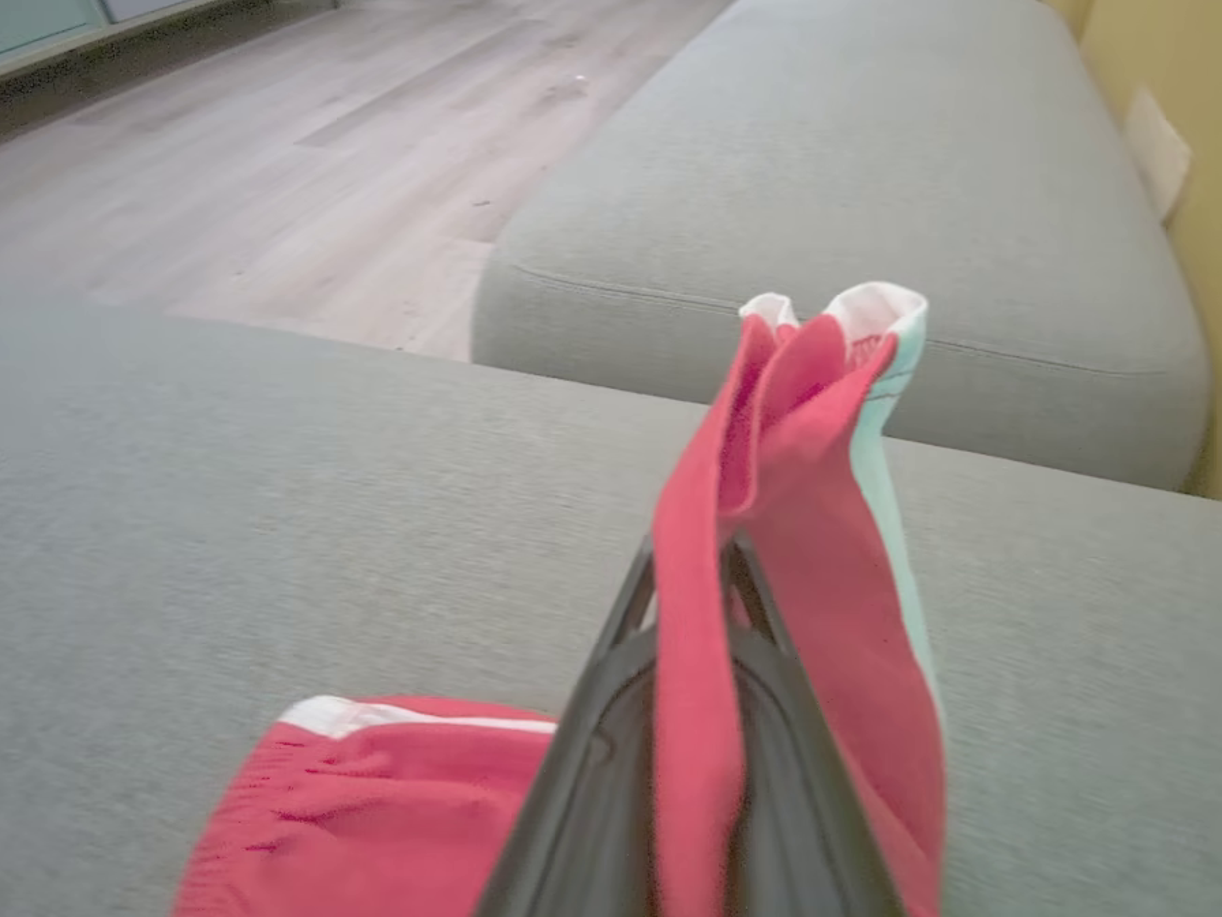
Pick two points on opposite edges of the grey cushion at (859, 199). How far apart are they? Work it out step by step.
Actual size ≈ 50.3 cm
Edges: (583, 149), (1172, 256)
Size in the image = √((1172 − 583)² + (256 − 149)²) = 599 px
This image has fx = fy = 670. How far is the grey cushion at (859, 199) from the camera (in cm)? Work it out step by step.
Distance from the camera = focal length × actual size / size in the image = 670 × 50.3 / 599 = 56.3 cm
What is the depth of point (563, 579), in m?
0.250
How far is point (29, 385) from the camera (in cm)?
33.8
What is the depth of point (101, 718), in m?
0.208
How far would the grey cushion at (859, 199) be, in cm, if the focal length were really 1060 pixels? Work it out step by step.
Distance from the camera = focal length × actual size / size in the image = 1060 × 50.3 / 599 = 89.0 cm
